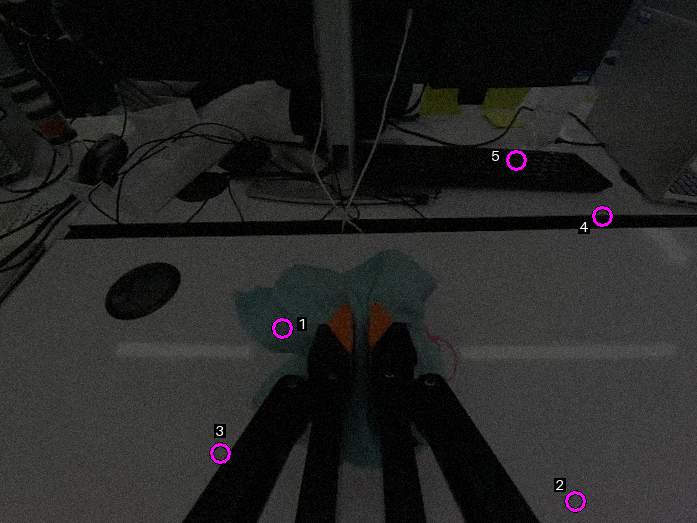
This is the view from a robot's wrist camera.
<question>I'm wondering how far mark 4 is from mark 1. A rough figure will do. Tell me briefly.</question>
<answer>I'd say 21 in.</answer>
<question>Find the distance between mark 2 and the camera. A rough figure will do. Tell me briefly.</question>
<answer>The depth is 8 in.</answer>
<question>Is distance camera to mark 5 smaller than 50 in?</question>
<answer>Yep.</answer>
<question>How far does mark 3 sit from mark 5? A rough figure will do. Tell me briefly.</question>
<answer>About 24 in, straight-line.</answer>
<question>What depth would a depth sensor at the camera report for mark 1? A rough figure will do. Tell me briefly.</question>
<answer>The depth is 8 in.</answer>
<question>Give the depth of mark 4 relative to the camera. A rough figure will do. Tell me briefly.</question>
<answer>It's 17 in away.</answer>
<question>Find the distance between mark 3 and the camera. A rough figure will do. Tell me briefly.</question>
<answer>It's 9 in away.</answer>
